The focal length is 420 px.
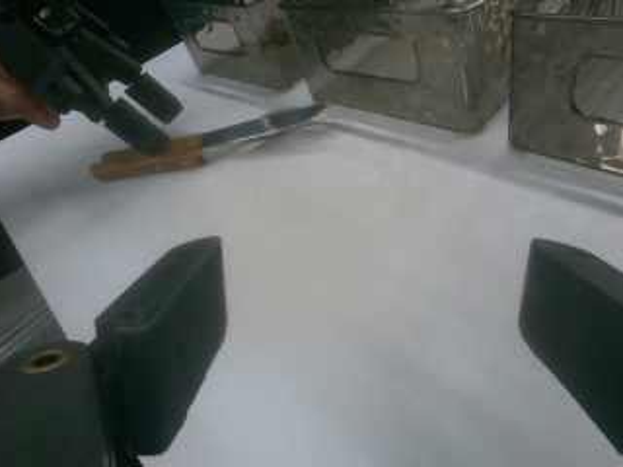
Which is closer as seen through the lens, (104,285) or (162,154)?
(104,285)

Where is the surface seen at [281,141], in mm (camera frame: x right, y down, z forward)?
(-22, -70, 322)

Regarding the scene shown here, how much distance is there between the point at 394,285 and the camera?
0.659 feet

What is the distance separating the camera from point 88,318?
24.6 centimetres

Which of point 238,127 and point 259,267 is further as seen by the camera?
point 238,127

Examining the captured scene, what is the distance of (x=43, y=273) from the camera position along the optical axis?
0.947ft

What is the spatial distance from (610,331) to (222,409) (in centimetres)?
15.4

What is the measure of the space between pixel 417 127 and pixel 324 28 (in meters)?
0.09

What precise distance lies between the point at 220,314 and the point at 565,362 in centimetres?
7.3

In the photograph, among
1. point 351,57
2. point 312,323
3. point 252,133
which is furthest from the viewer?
point 252,133

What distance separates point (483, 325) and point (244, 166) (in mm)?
204

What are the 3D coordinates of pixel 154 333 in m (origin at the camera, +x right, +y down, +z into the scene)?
(-0.024, 0.015, 0.066)

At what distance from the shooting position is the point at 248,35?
0.35m

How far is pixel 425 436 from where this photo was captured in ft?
0.49

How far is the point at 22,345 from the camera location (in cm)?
118.9

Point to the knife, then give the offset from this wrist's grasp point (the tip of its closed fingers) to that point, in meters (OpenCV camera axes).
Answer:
(217, 143), offset (-0.085, -0.075, 0.210)

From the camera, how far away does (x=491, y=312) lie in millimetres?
176

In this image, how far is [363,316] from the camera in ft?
0.64
